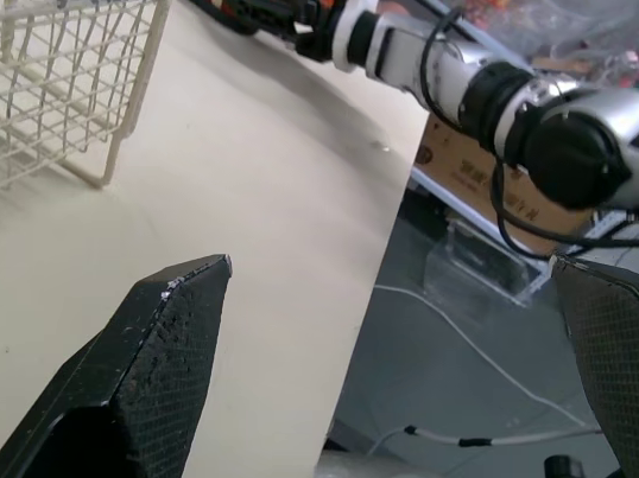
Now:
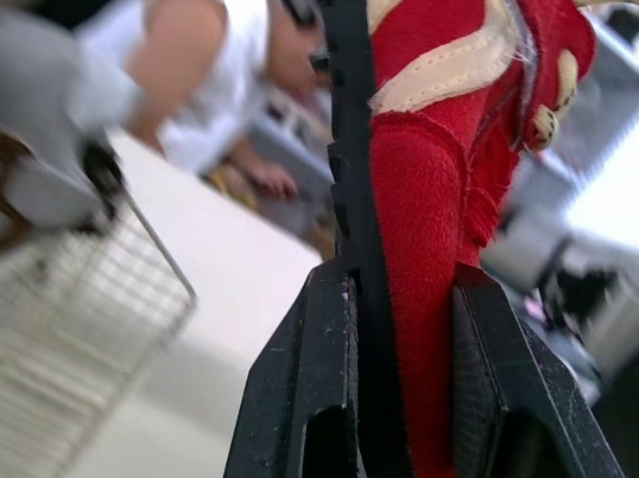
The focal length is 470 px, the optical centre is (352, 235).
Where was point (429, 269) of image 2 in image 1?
moved
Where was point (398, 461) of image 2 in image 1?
moved
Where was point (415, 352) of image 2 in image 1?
moved
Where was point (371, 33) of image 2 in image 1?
moved
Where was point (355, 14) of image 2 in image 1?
out of view
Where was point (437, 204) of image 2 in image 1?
moved
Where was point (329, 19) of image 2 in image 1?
moved
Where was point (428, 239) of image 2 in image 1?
moved
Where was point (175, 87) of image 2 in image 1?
out of view
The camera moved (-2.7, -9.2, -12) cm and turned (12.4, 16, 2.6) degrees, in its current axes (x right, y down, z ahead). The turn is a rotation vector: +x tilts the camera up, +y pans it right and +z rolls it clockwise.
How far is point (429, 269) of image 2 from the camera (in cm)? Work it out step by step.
In image 1: it moved, so can't triangulate
Depth ~ 7.9 cm
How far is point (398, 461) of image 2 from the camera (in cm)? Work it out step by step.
In image 1: it moved, so can't triangulate
Depth ~ 7.9 cm
